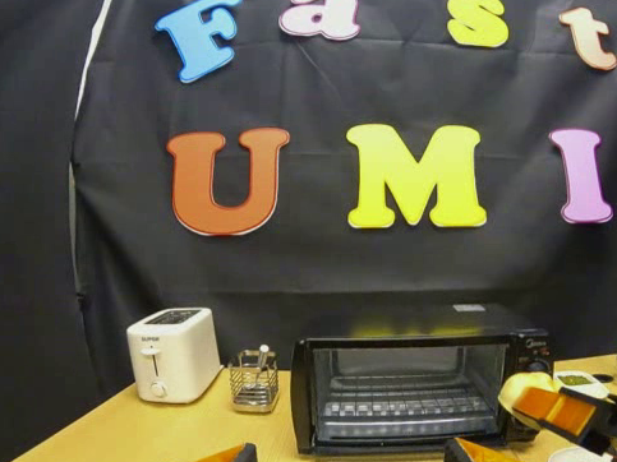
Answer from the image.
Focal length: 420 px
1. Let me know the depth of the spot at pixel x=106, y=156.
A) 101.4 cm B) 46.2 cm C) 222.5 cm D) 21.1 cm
A) 101.4 cm
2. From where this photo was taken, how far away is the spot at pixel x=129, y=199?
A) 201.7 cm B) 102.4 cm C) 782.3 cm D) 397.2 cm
B) 102.4 cm
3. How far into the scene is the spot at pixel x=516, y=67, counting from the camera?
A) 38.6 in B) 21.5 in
A) 38.6 in
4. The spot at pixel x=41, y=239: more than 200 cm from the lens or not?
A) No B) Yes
A) No
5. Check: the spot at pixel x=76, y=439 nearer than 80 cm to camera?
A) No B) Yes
B) Yes
